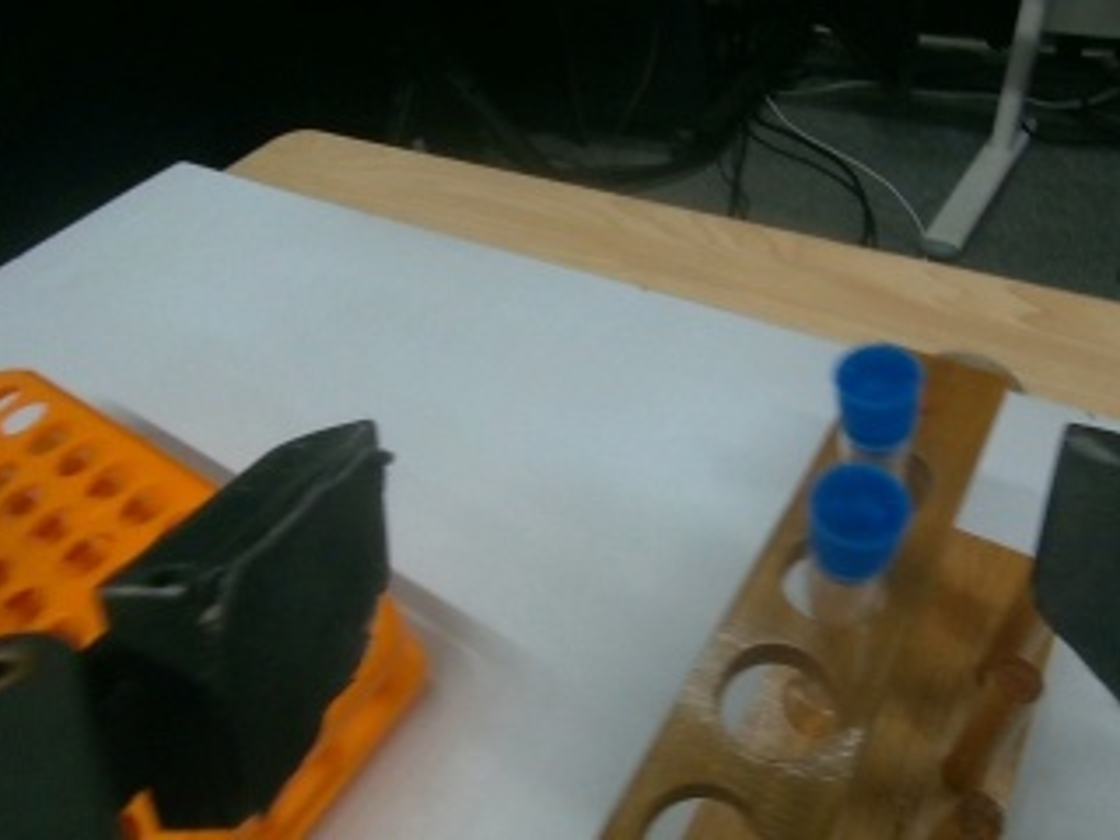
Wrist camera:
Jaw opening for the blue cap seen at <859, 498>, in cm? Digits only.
1.5
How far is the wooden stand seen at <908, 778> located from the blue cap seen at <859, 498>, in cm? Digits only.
11.1
